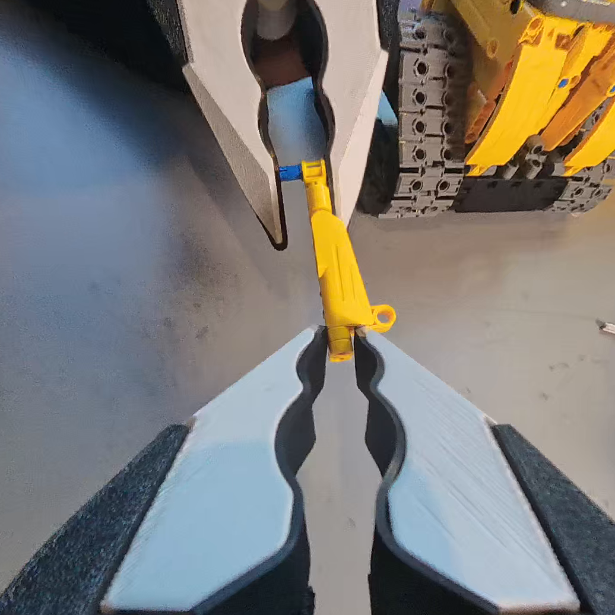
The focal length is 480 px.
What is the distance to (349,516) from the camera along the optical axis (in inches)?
6.75

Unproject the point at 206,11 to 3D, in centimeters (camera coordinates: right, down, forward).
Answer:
(-3.1, -9.3, 17.6)

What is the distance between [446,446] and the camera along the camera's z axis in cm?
8.5

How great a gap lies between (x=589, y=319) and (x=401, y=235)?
11.9cm

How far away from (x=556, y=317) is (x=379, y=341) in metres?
0.182

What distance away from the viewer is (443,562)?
0.063m

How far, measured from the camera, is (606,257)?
300 millimetres

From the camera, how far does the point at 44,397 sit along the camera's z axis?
0.578 feet

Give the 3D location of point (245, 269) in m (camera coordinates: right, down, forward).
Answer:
(-0.027, -0.014, 0.230)

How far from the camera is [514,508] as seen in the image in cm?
7.0

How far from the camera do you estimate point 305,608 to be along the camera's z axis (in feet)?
0.489

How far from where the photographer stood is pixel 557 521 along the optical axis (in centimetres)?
6.8

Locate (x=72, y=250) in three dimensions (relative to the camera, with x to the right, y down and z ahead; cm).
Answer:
(-9.7, -2.1, 21.6)

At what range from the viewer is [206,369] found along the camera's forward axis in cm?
19.6

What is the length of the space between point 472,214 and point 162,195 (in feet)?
0.575
